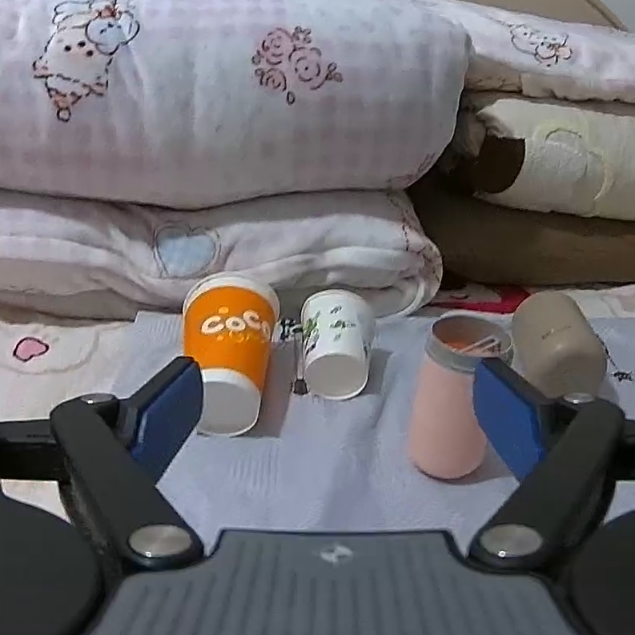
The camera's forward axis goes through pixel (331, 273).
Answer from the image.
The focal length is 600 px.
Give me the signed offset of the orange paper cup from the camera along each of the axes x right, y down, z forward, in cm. (-8.5, 6.5, 48.4)
